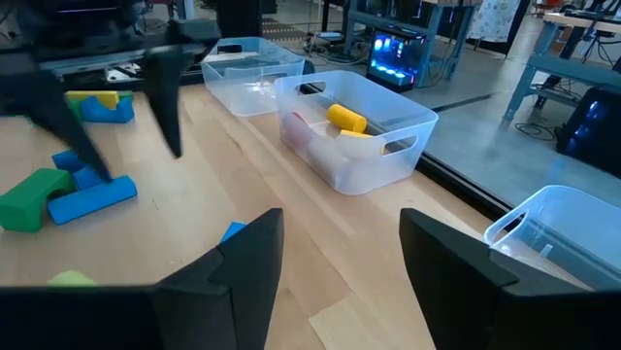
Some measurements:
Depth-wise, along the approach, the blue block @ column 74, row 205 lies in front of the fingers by 18.2 centimetres.
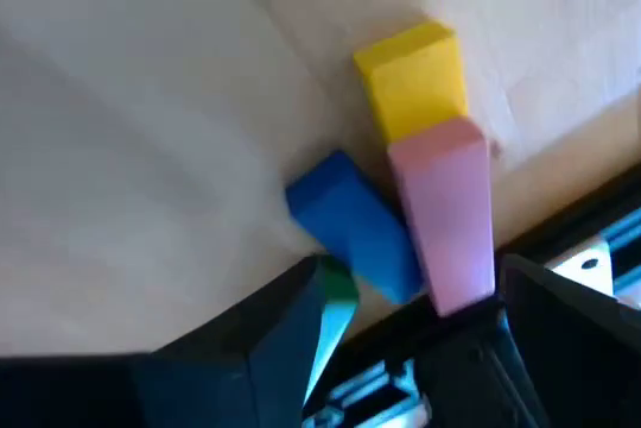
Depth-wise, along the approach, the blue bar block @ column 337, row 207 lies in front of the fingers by 1.5 centimetres.
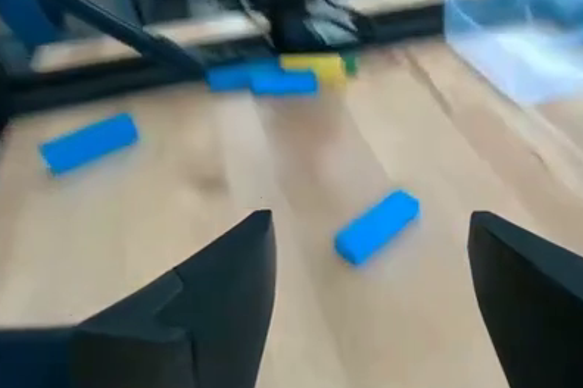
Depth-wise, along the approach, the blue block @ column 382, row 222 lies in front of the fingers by 24.4 centimetres.
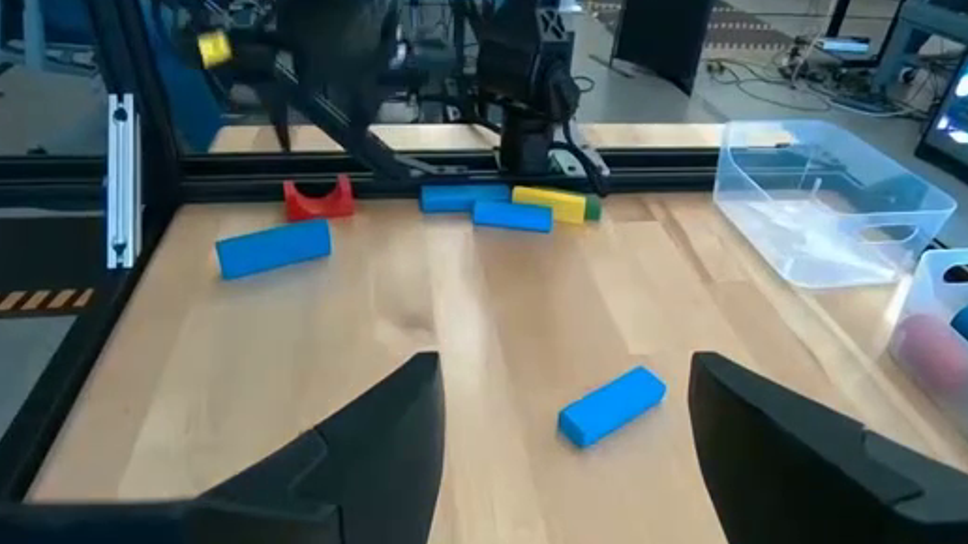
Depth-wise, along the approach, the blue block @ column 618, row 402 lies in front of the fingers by 25.1 centimetres.
